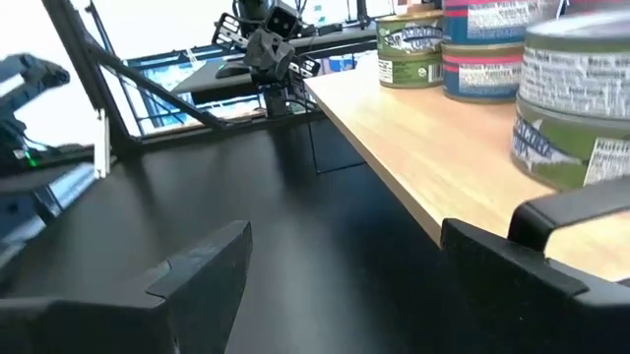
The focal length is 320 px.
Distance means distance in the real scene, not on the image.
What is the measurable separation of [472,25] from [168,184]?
20.11 inches

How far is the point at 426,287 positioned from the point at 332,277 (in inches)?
3.46

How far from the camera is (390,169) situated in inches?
7.36

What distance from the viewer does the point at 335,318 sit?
272 mm

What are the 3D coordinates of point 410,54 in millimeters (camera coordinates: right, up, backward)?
(90, 121, -314)

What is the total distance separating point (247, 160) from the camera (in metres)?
0.596

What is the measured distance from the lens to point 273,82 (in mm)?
702

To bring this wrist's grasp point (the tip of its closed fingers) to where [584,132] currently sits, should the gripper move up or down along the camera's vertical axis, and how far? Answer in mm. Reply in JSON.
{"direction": "up", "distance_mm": 38}

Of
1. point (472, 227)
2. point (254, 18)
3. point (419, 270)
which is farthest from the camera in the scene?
point (254, 18)

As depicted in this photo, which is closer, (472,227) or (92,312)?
(92,312)

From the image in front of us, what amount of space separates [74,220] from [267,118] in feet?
1.419

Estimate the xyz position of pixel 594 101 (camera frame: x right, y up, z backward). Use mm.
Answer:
(111, 31, -128)

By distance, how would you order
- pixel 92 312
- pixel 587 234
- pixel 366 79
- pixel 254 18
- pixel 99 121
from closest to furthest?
1. pixel 92 312
2. pixel 587 234
3. pixel 366 79
4. pixel 254 18
5. pixel 99 121

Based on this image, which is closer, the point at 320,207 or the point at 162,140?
the point at 320,207

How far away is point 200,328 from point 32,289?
43.0 cm

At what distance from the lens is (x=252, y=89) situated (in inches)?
44.69

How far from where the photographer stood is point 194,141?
2.439ft

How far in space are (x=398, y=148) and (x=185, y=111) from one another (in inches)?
25.88

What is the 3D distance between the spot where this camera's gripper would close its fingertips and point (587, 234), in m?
0.090

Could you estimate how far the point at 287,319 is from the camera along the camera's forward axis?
27.8 centimetres

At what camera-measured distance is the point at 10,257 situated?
0.424 m

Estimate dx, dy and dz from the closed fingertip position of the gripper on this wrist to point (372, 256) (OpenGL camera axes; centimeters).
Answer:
(4.4, -6.3, -22.1)

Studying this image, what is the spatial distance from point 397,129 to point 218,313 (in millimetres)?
194

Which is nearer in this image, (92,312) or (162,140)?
(92,312)

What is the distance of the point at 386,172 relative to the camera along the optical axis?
0.625 feet

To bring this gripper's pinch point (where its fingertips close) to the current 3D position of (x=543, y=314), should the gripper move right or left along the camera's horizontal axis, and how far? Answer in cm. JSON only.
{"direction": "right", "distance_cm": 3.5}

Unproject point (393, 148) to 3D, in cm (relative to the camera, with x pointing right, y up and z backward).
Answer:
(4.8, 1.9, -21.0)
